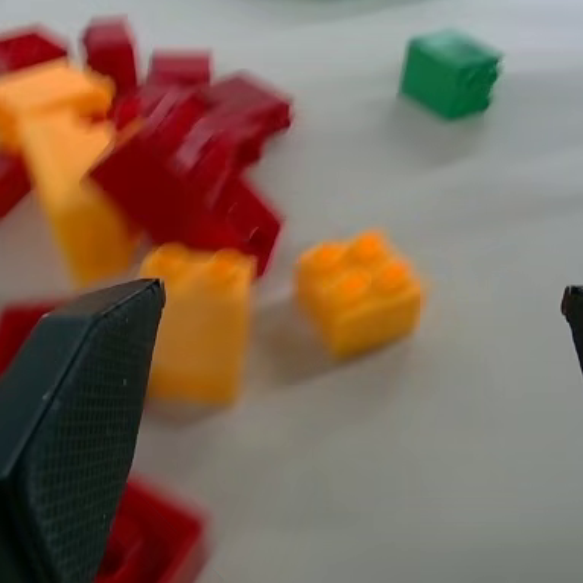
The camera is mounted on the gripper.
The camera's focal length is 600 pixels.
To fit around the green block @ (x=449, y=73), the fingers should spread 0.048m.
